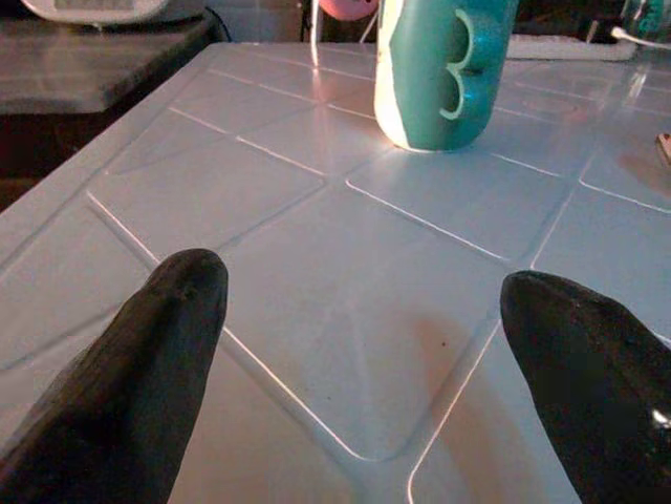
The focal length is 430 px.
the spot at pixel (116, 215) depth: 0.204 m
the spot at pixel (18, 254) camera distance: 0.177 m
the spot at pixel (112, 366) depth: 0.061 m
farthest of the spot at pixel (161, 106) and the spot at pixel (633, 229): the spot at pixel (161, 106)
depth reading for the spot at pixel (567, 470): 0.075 m
the spot at pixel (296, 179) z distance from camera: 0.241 m
